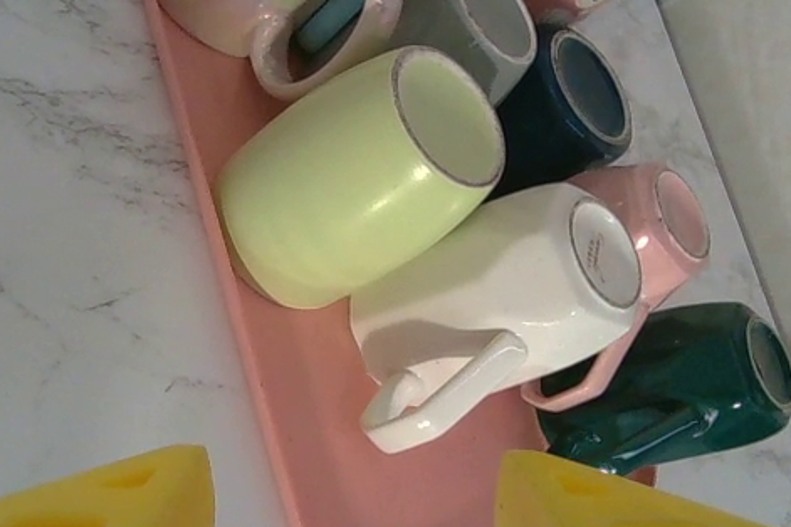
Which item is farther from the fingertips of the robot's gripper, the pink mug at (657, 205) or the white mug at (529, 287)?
the pink mug
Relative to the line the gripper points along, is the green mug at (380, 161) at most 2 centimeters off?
yes
